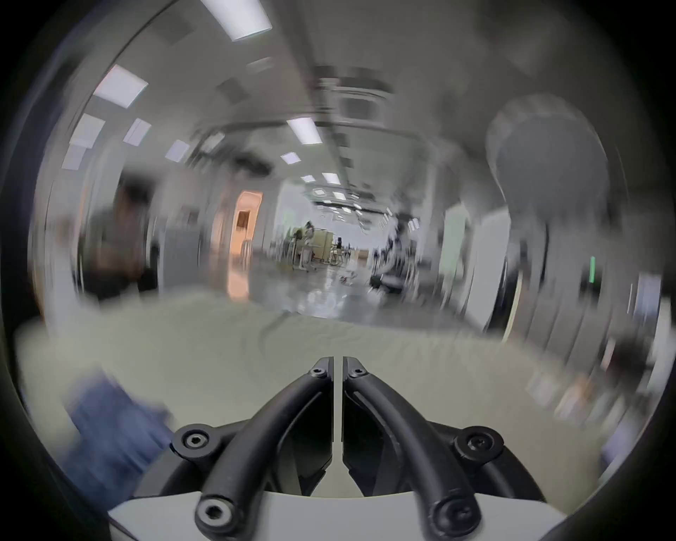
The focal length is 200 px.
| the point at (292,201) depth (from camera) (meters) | 5.09 |
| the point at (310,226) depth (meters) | 5.13 |
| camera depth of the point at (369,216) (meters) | 5.00 |
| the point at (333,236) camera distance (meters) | 5.10 |
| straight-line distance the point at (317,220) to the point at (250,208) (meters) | 1.96 |
